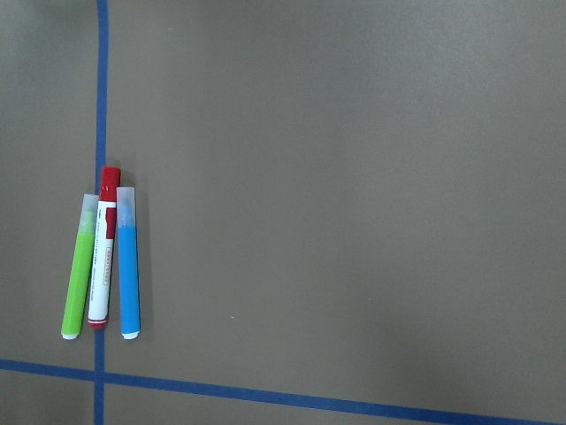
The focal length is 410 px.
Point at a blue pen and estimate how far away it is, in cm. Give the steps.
Location: (125, 194)
Edge pixels: (124, 187), (131, 338)
Apparent span = √((131 - 124)² + (338 - 187)²) = 151 px
True span ≈ 13.2 cm
Distance from the camera = focal length · true span / apparent span = 410 · 13.2 / 151 = 35.8 cm
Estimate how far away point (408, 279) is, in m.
0.322
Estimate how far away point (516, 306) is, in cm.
30.7
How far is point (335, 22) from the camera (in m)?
0.331
